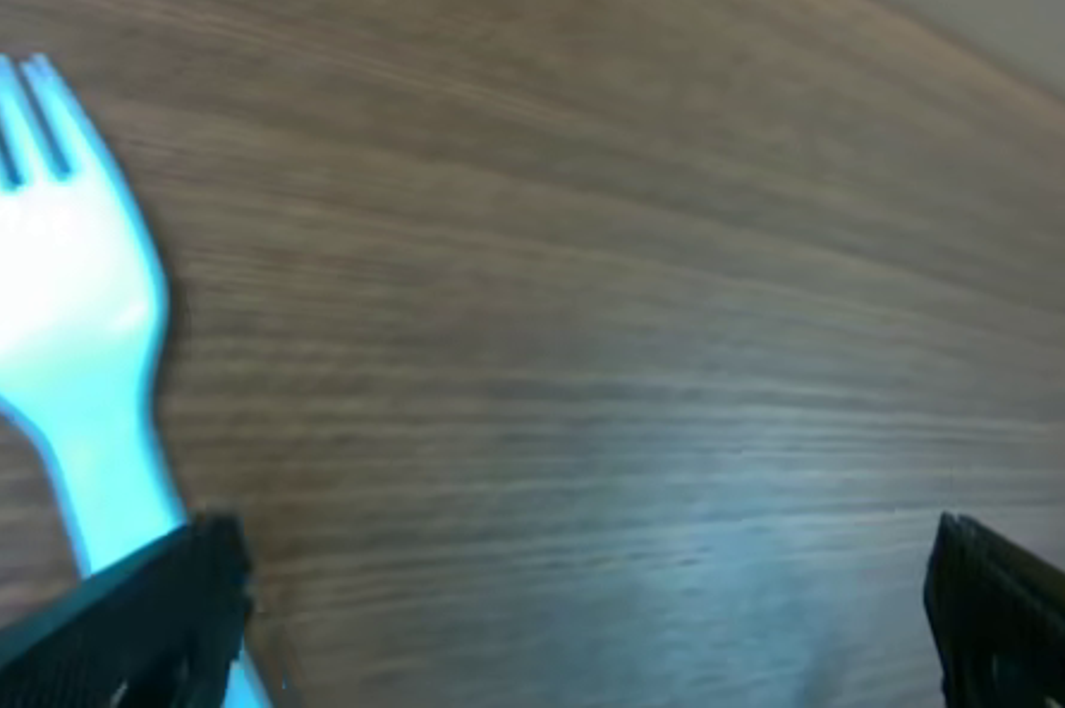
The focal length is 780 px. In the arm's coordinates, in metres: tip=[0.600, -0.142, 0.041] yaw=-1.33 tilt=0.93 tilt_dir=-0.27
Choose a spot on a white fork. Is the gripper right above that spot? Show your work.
White fork: at (32, 257)
Spot straight below the gripper: (420, 545)
Offset right in the image ≈ -0.065 m
Offset up in the image ≈ 0.041 m
Image right, in the arm's axes = (cos(yaw), sin(yaw)) = (cos(-1.33), sin(-1.33)) = (0.238, -0.971)
Image up, in the arm's axes = (-sin(yaw), cos(yaw)) = (0.971, 0.238)
Move = offset right · image right + offset up · image up = -0.065 · (0.238, -0.971) + 0.041 · (0.971, 0.238) = (0.024, 0.073) m
New position = tip + move = (0.600, -0.142) + (0.024, 0.073) = (0.624, -0.069) m
Length of the move = √(0.024² + 0.073²) = 0.077 m
Lined up (within 0.02 m)? 0.077 ≥ 0.02, so no
